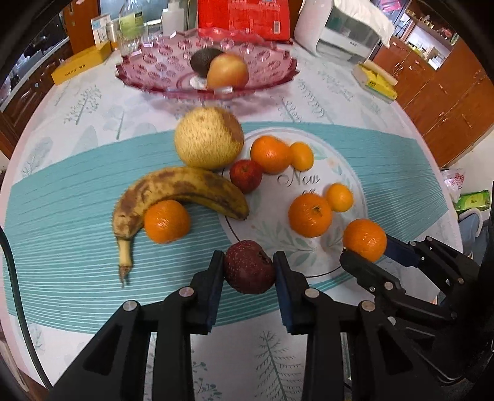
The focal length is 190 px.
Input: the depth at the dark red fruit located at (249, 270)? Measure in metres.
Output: 0.100 metres
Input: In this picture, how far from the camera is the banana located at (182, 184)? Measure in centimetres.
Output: 16.4 centimetres
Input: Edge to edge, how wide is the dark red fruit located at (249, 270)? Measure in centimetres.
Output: 2.8 centimetres
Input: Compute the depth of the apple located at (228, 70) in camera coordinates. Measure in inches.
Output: 7.8 inches
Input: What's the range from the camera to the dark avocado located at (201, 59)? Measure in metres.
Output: 0.223 metres
